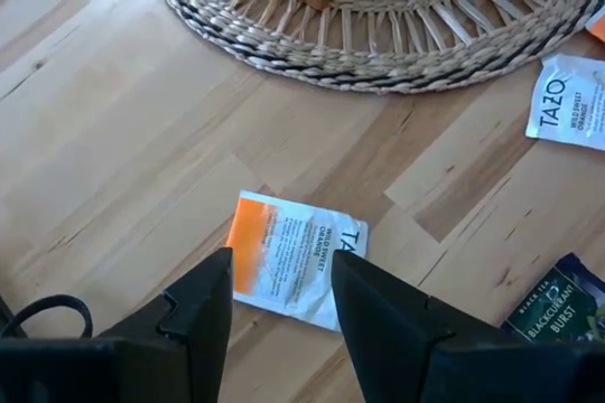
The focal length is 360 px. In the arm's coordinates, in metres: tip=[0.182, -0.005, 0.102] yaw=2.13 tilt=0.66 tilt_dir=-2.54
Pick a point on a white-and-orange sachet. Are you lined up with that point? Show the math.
White-and-orange sachet: pixel (292, 263)
Where the gripper would land if it went straight down: (280, 293)
Gap right in the image ≈ 0.007 m
Gap up in the image ≈ 0.017 m
Image right, in the arm's axes = (cos(yaw), sin(yaw)) = (cos(2.13), sin(2.13)) = (-0.531, 0.848)
Image up, in the arm's axes = (-sin(yaw), cos(yaw)) = (-0.848, -0.531)
Move = gap right × image right + gap up × image up = 0.007 × (-0.531, 0.848) + 0.017 × (-0.848, -0.531) = (-0.018, -0.003) m
Goal = tip + move = (0.182, -0.005) + (-0.018, -0.003) = (0.164, -0.008) m
Length of the move = √((-0.018)² + (-0.003)²) = 0.018 m
Lined up (within 0.02 m)? 0.018 < 0.02, so yes
